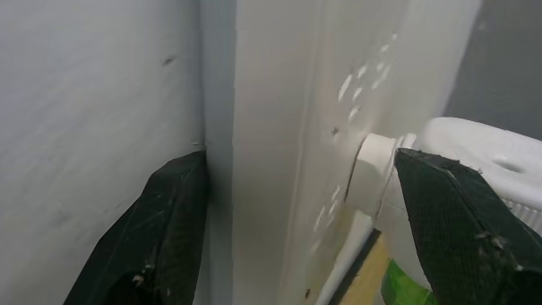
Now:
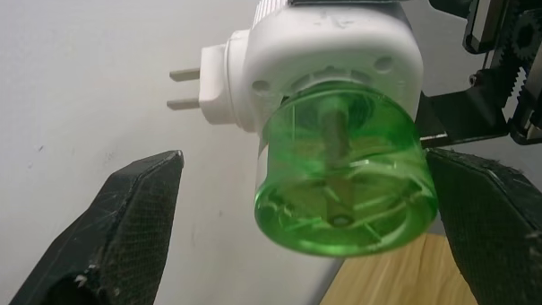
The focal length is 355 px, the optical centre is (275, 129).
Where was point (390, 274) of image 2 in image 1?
hidden
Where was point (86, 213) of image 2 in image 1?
on the gripper
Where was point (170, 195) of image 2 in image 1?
on the gripper
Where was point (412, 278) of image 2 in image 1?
hidden
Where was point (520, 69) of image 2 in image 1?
out of view
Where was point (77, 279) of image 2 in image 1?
on the gripper
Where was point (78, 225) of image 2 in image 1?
on the gripper
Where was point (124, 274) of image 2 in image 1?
on the gripper
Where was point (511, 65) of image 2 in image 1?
out of view
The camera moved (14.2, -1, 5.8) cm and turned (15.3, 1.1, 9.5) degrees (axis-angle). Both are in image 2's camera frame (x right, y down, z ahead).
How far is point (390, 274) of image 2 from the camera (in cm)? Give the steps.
Same point in image 1: hidden, so can't triangulate
Depth by eye ≈ 44.7 cm
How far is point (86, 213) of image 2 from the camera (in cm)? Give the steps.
Same point in image 1: it moves with the camera, so can't triangulate
Depth by eye ≈ 6.7 cm
